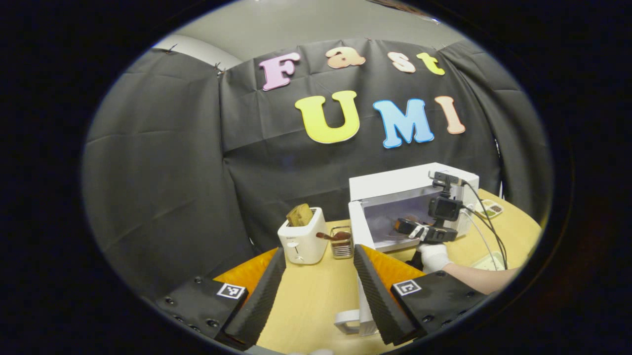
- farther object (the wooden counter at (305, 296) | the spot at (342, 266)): the spot at (342, 266)
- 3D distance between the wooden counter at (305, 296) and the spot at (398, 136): 0.967 m
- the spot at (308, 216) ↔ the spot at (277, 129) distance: 0.565 m
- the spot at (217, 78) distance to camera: 0.727 m
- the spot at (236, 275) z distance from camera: 0.079 m
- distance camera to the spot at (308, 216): 0.613 m
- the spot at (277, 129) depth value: 0.824 m
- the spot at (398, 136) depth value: 0.795 m
